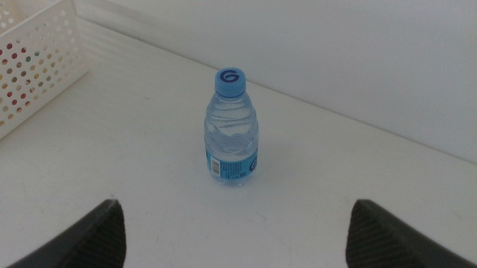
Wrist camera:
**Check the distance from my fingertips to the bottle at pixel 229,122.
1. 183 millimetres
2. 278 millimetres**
2

